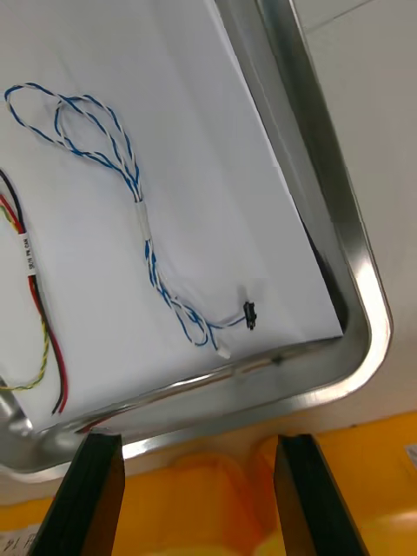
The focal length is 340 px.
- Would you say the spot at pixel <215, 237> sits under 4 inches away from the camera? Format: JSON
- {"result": false}
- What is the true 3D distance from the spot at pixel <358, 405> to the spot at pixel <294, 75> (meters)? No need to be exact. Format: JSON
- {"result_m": 0.19}
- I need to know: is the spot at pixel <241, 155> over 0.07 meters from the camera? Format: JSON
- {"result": true}
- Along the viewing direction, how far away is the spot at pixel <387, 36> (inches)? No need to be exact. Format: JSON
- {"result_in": 6}
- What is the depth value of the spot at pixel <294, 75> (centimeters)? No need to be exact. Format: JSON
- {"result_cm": 12}
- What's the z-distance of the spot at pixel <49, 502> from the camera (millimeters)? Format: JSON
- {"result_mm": 265}
